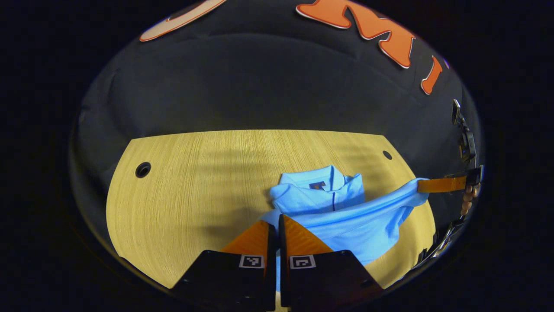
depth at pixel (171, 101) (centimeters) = 23.2
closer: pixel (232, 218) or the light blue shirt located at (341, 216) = light blue shirt located at (341, 216)
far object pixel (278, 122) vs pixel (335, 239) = pixel (278, 122)
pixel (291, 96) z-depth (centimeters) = 29.1
